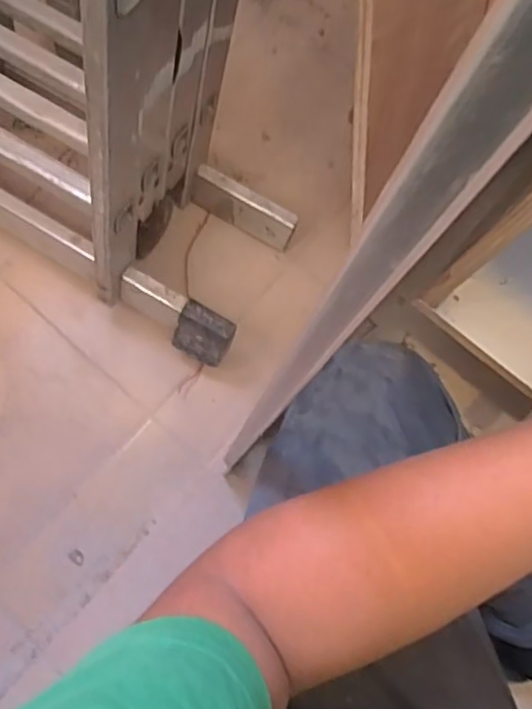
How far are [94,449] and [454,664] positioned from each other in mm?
526

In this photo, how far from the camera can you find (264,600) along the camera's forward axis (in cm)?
31.4

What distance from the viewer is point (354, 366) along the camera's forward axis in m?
0.525

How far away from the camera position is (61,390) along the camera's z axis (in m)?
0.829

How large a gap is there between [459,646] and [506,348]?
356 millimetres

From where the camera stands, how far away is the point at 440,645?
1.503 feet

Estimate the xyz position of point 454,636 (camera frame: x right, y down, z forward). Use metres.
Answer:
(0.128, 0.200, 0.460)

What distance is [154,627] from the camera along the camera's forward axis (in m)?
0.296

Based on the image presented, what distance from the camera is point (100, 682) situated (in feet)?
0.859

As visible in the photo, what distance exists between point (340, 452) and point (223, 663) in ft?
0.763

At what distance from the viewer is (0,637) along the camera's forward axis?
729mm

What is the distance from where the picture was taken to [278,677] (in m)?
0.316

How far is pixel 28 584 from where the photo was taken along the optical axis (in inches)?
29.94

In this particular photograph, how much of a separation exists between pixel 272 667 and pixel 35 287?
67.4 cm

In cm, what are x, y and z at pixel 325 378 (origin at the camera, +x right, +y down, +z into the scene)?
(4.5, 2.1, 52.7)

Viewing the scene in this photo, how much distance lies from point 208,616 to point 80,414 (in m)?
0.566

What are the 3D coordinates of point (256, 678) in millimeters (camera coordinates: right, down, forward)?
(-7, 149, 290)
